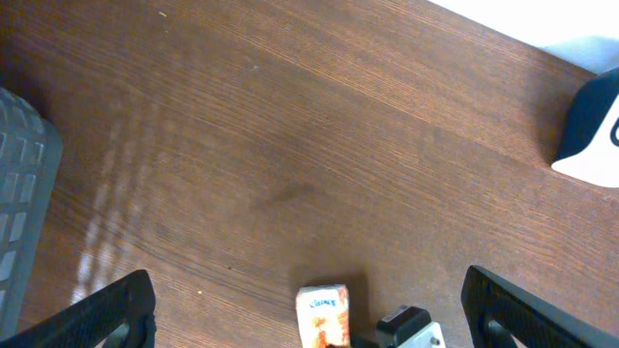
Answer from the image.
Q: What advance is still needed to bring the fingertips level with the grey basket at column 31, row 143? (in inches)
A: Moving straight along its axis, the tool tip reaches the level of the grey basket at column 31, row 143 after 8.0 inches.
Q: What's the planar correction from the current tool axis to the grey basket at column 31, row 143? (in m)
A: In the gripper's own frame, pointing the fingers straight at the grey basket at column 31, row 143 calls for a shift of 0.262 metres left and 0.030 metres down.
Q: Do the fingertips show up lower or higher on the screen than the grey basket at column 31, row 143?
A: The fingertips are lower in the photo.
